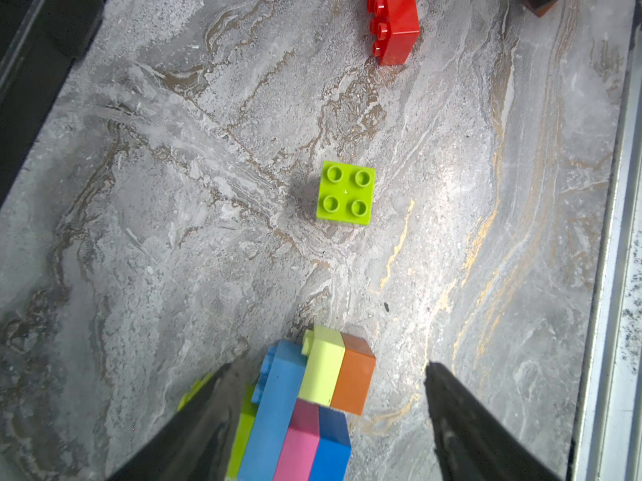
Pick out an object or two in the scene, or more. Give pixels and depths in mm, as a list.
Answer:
- lime brick [345, 193]: 151 mm
- red brick [395, 31]: 161 mm

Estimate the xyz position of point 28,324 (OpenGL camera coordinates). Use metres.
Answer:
(-0.185, -0.050, -0.183)

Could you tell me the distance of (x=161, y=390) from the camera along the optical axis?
0.185m

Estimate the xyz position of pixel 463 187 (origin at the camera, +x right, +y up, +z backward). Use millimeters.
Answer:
(105, 37, -192)

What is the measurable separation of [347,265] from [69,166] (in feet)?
0.639

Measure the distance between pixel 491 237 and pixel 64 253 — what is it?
293 mm

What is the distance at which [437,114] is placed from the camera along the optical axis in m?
0.192

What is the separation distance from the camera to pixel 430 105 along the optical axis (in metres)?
0.192

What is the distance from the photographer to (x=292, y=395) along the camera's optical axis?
15.6 cm

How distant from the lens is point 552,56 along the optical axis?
19.6 cm

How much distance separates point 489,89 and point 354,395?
223 millimetres

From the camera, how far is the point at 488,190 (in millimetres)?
193

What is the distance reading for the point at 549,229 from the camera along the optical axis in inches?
7.65

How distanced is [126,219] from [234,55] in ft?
0.423

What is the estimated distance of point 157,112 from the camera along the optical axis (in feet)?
0.611
